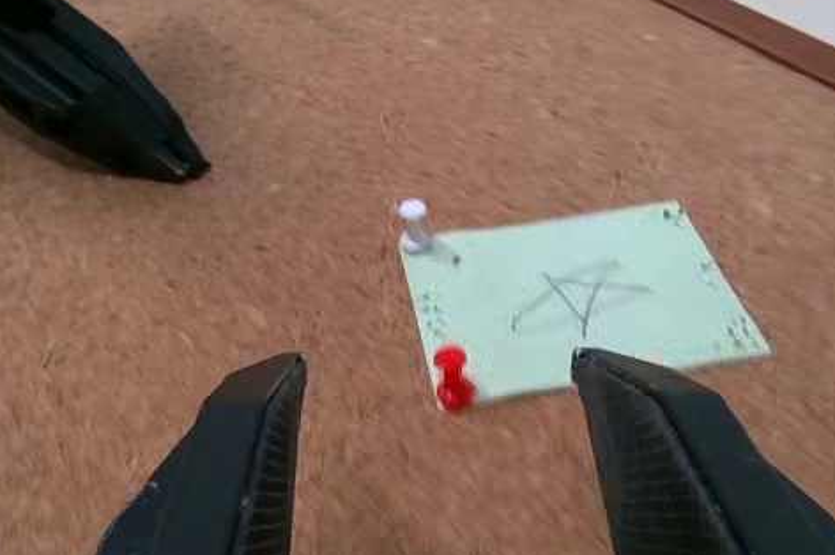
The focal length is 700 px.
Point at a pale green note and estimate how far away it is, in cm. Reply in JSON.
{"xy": [584, 303], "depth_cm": 16.8}
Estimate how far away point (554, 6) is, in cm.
25.5
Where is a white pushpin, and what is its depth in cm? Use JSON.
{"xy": [414, 225], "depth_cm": 17.1}
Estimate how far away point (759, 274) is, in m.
0.170
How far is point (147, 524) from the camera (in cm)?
6.6
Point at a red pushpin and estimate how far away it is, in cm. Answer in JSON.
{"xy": [451, 380], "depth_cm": 15.2}
